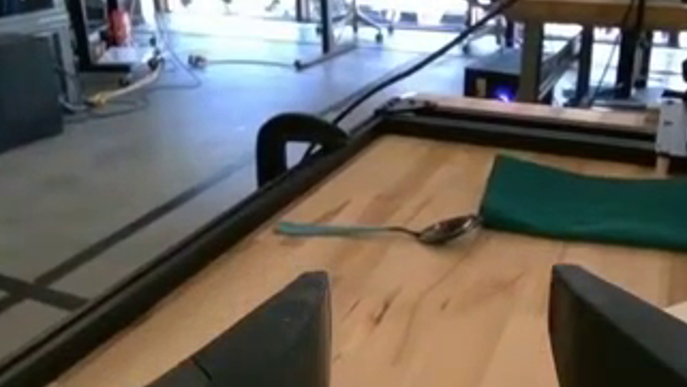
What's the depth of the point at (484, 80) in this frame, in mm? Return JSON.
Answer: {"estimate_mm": 2746}
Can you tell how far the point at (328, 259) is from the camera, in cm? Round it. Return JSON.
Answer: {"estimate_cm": 54}
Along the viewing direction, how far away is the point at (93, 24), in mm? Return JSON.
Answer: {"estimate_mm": 4698}
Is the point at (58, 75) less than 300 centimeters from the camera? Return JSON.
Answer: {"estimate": false}
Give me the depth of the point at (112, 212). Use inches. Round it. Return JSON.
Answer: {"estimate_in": 109}
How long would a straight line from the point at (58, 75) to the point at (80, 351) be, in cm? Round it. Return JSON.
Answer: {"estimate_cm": 376}
